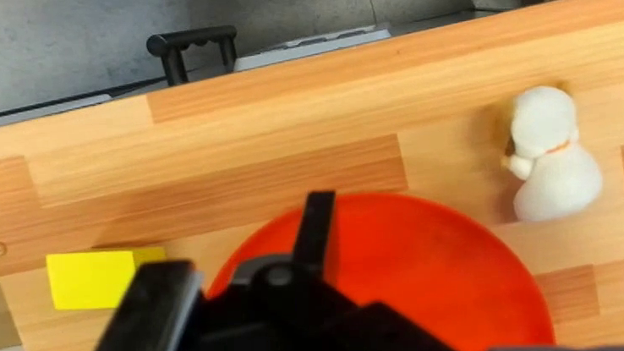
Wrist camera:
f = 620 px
- Point to a white doll.
- (557, 183)
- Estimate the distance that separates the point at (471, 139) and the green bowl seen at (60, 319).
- not in view
- Quick one: how much further out is the point at (40, 1) than the point at (517, 123)?
- ~66cm
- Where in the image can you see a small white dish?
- not in frame
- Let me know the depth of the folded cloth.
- not in the image
